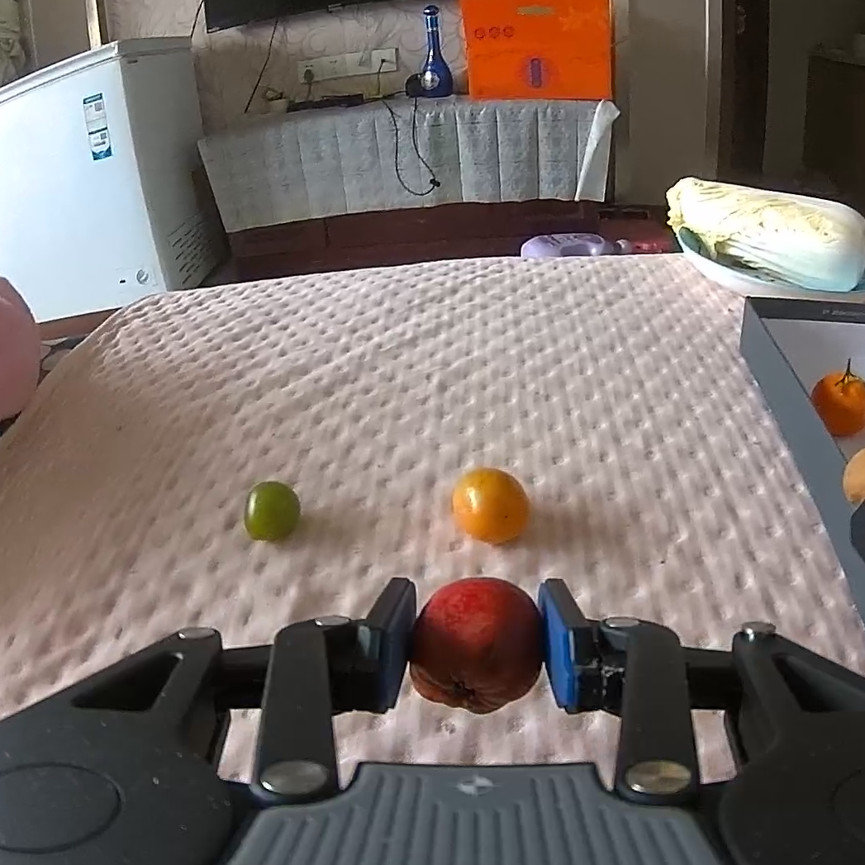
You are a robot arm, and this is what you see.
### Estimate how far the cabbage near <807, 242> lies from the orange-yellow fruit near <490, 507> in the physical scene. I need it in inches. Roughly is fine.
Around 15in.

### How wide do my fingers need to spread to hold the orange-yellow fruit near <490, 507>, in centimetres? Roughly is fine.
roughly 3cm

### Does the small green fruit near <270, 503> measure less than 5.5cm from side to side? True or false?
True

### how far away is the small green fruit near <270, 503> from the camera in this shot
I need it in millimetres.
It's 284mm away.

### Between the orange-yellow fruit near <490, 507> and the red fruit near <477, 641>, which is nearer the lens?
The red fruit is closer.

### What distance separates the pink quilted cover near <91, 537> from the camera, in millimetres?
That's 291mm.

